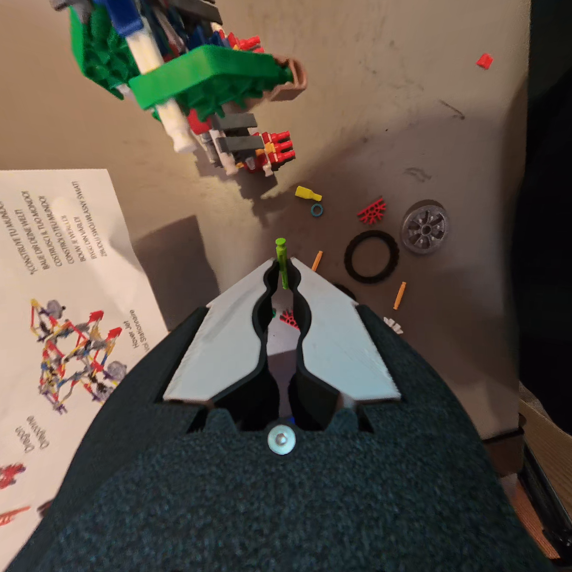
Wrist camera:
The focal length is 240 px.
Would the spot at pixel <411, 119> be more than 13in from the camera in this shot? Reply YES or NO. Answer: NO
Tell me the distance from the viewpoint to the spot at pixel <531, 65>. Give it in inches. Reply in plain English. Answer: The depth of the spot at pixel <531, 65> is 6.7in.
how far away is the spot at pixel <145, 139> from the spot at pixel <411, 119>
Give it in inches. Reply in plain English. Answer: The direct distance between the spot at pixel <411, 119> and the spot at pixel <145, 139> works out to 7.5in.
Can you tell if the spot at pixel <189, 360> is closer to the camera than the spot at pixel <540, 531>? Reply YES or NO. Answer: YES
How far off is the spot at pixel <396, 127> from whoever took this picture (inches)? Reply in plain English. Answer: Looking through the camera, the spot at pixel <396, 127> is about 6.9in away.
Tell me which of the spot at pixel <461, 394> and the spot at pixel <145, 139> sits nearer to the lens. Reply in plain English. Answer: Of the spot at pixel <145, 139> and the spot at pixel <461, 394>, the one nearer the lens is the spot at pixel <145, 139>.
Could you tell me how far apart the spot at pixel <540, 531> and the spot at pixel <531, 65> really are (inches)? Reply in plain English. Answer: The spot at pixel <540, 531> and the spot at pixel <531, 65> sit about 20.7in from each other.
